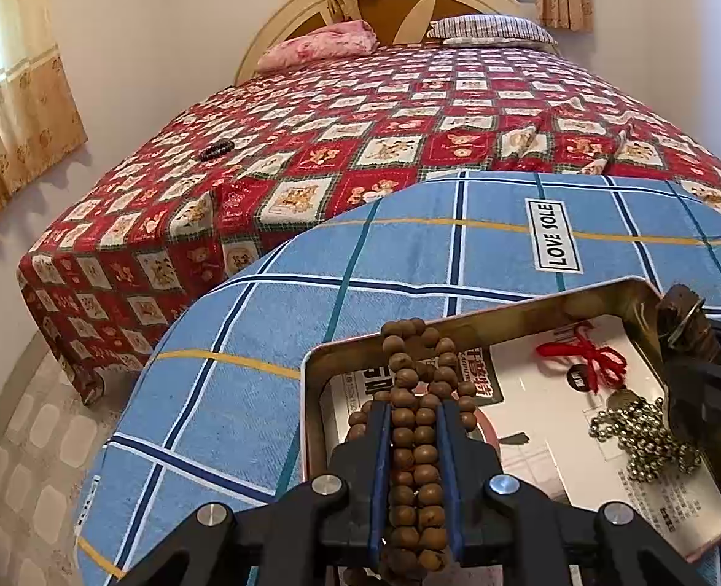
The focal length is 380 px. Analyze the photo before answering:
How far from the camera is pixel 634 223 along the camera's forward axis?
0.883 feet

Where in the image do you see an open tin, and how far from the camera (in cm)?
(639, 296), 18.0 cm

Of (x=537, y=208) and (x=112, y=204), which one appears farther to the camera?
(x=112, y=204)

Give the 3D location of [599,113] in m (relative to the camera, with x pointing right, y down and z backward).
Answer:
(0.435, -0.349, -0.550)

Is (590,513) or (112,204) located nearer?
(590,513)

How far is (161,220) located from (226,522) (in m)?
0.555

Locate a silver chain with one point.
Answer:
(645, 437)

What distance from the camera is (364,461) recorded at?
89mm

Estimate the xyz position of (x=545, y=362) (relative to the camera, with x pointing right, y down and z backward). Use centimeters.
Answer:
(10.8, 4.0, -20.1)

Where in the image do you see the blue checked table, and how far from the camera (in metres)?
(467, 234), 0.293 metres

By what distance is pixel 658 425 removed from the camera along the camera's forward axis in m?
0.138

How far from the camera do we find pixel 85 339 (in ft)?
2.655

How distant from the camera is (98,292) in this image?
25.21 inches

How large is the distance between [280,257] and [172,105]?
2.609 m

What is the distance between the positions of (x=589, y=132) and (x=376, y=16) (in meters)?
1.927

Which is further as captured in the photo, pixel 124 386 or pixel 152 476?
pixel 124 386

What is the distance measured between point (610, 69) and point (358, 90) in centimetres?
183.9

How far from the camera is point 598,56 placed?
5.217 ft

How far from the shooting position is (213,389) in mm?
227

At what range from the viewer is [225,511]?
0.068 metres
